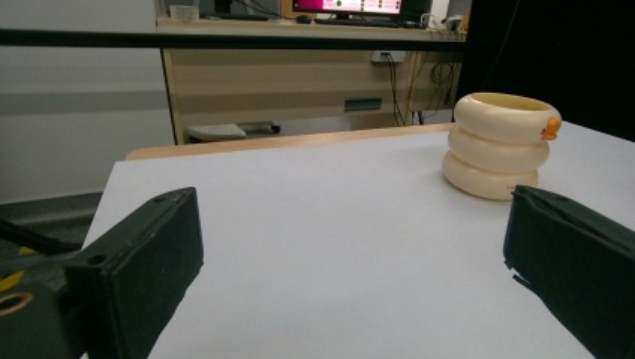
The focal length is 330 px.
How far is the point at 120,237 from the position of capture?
6.5 cm

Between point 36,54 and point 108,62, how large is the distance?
20.4 cm

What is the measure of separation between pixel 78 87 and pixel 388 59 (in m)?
1.296

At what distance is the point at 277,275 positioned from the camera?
9.36 inches

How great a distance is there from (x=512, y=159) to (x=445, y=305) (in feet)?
0.604

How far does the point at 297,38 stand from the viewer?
1.099m

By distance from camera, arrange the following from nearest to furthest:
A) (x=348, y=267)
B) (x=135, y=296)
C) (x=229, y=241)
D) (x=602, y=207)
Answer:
(x=135, y=296) < (x=348, y=267) < (x=229, y=241) < (x=602, y=207)

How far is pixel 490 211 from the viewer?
330 mm

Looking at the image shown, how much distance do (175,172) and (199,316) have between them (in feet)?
0.707

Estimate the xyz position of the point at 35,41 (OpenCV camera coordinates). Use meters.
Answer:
(-0.737, -0.362, 0.842)

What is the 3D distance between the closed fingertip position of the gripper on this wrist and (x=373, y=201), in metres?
0.232

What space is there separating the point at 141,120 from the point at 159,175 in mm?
1079

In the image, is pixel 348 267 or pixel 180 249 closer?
pixel 180 249

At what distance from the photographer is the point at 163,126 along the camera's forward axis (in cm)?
132.5

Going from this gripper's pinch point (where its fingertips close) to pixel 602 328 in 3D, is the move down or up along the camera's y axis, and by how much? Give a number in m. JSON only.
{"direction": "down", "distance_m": 0.023}

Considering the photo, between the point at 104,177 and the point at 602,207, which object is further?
the point at 104,177

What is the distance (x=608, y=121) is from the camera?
3.237 ft

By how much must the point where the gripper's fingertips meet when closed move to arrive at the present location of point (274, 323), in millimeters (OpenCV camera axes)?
(-36, 82, 87)

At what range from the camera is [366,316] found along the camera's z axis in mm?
209

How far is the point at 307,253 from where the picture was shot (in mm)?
262

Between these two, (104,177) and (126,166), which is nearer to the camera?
(126,166)

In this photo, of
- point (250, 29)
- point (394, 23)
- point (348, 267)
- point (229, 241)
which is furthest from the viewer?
point (394, 23)

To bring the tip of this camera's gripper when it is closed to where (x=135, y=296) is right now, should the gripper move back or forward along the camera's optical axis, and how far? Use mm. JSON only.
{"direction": "back", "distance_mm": 53}

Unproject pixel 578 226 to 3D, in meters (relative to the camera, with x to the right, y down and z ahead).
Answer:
(0.056, 0.010, 0.070)

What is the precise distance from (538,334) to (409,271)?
8.7 centimetres

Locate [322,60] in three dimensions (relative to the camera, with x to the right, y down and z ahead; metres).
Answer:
(0.021, -0.543, 1.477)

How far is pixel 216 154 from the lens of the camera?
42.4 centimetres
